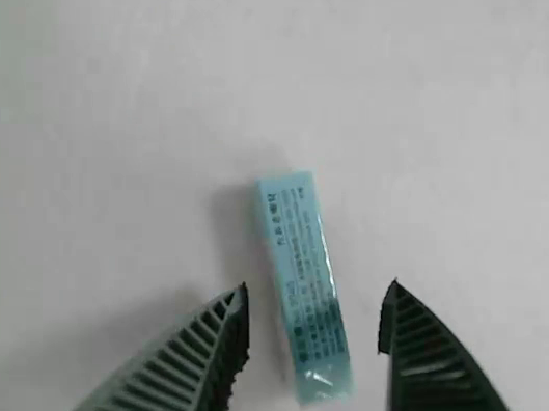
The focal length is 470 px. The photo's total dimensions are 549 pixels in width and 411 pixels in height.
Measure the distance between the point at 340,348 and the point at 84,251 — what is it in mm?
78

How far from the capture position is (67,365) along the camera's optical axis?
0.129 metres

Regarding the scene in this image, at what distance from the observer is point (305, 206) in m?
0.139

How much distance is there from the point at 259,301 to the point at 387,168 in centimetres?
6.1

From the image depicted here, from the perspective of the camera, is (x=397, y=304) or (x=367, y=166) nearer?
(x=397, y=304)

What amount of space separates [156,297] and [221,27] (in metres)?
0.087

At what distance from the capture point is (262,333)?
14.1cm

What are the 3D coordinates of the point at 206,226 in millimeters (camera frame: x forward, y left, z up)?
(142, 21, -6)

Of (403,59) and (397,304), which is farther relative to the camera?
(403,59)

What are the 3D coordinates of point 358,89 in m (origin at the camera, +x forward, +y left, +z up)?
(0.158, -0.028, 0.039)

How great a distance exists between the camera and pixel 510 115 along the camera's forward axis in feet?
0.555

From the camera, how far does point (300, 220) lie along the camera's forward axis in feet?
0.452

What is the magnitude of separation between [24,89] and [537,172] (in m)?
0.171

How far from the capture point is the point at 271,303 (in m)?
0.143

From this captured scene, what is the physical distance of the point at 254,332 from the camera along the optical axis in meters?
0.141

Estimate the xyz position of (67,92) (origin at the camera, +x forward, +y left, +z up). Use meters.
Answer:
(0.139, 0.061, 0.033)

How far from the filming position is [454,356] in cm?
9.9

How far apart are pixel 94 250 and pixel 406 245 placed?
97 millimetres

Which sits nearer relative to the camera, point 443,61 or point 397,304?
point 397,304

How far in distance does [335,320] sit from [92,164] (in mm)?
84

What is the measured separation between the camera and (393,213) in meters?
0.155
